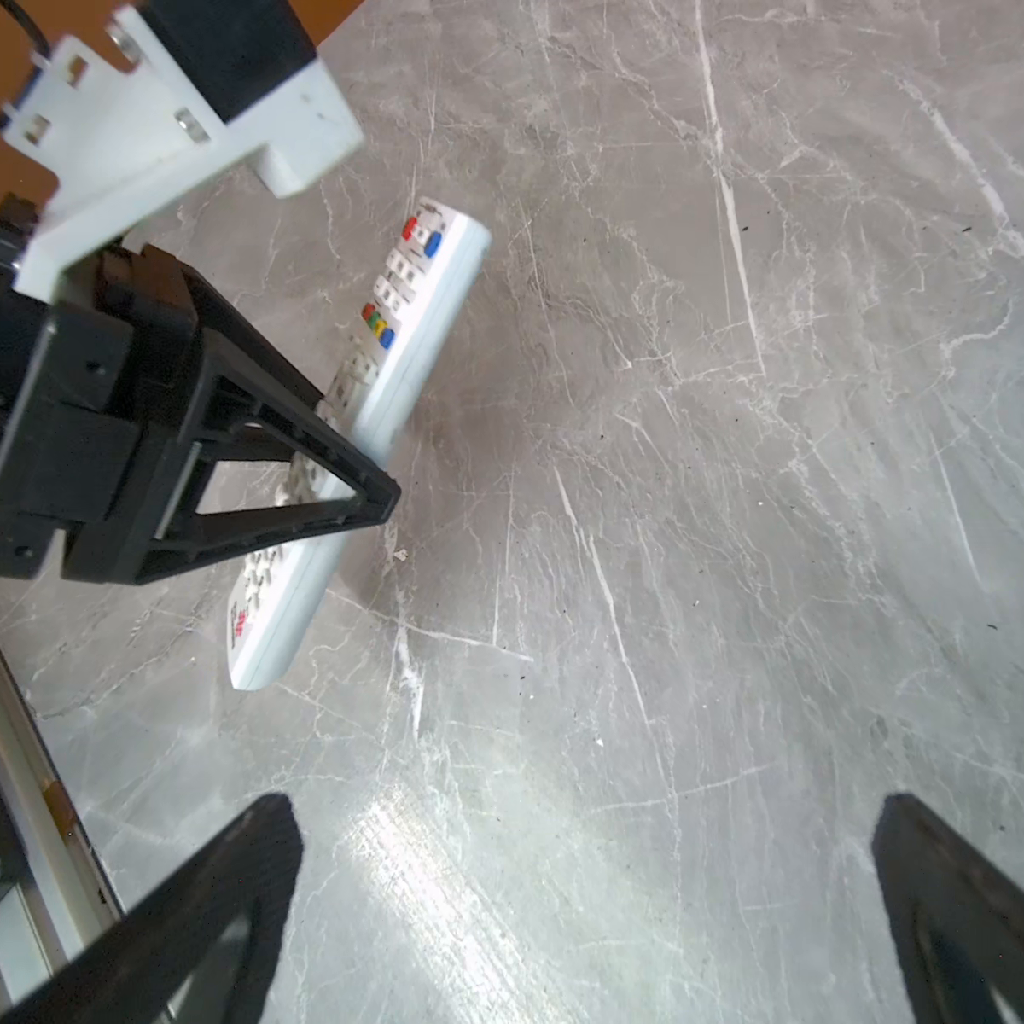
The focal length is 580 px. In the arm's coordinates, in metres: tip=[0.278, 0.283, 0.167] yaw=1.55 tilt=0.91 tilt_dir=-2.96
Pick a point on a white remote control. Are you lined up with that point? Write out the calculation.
White remote control: at (422, 286)
Going straight down, the gripper lands at: (680, 788)
Gap right in the image: about -0.057 m
Gap up in the image: about 0.136 m
Image right, in the arm's axes = (cos(yaw), sin(yaw)) = (cos(1.55), sin(1.55)) = (0.021, 1.000)
Image up, in the arm's axes = (-sin(yaw), cos(yaw)) = (-1.000, 0.021)
Move = gap right * image right + gap up * image up = -0.057 * (0.021, 1.000) + 0.136 * (-1.000, 0.021) = (-0.137, -0.054) m
New position = tip + move = (0.278, 0.283) + (-0.137, -0.054) = (0.141, 0.229) m
Distance to move = sqrt((-0.137)^2 + (-0.054)^2) = 0.147 m
Lined up (within 0.02 m)? 0.147 >= 0.02, so no
